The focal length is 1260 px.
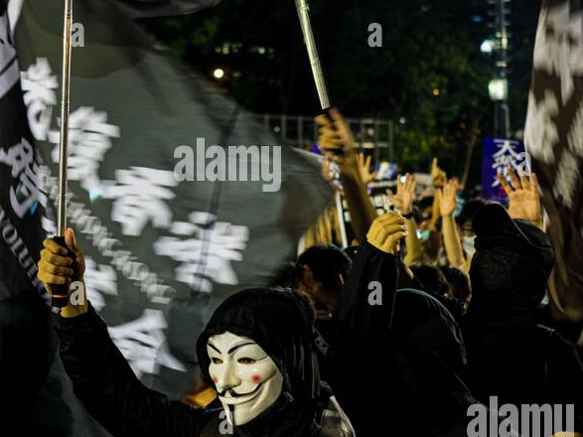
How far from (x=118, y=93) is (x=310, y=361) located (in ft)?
5.28

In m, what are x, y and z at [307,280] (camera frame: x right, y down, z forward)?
(0.07, 0.27, 5.54)

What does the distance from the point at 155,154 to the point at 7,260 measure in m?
0.67

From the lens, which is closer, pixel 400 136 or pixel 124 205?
pixel 124 205

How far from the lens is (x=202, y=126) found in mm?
4612

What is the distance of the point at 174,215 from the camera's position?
4500 millimetres

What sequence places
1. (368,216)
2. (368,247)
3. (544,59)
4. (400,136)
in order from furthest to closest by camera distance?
1. (400,136)
2. (544,59)
3. (368,216)
4. (368,247)

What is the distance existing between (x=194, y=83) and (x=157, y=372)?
3.61 feet

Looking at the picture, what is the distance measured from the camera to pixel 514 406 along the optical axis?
15.6 feet

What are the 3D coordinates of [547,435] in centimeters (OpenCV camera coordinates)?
(96, 82, 480)

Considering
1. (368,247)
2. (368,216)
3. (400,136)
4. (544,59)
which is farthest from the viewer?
(400,136)

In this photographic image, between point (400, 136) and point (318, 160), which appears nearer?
point (318, 160)

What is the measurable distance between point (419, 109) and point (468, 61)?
2494 mm

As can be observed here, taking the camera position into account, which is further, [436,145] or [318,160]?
[436,145]

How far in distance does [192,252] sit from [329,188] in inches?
21.2

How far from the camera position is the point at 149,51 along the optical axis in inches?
186

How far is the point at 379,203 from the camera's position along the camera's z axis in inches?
524

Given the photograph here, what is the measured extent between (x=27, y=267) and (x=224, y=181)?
0.79 meters

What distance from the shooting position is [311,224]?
175 inches

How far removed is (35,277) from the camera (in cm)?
455

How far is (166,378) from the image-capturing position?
4354 mm

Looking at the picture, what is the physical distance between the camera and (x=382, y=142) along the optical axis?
40156 mm

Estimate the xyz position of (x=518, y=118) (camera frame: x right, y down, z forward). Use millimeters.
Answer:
(8759, -3854, 49052)
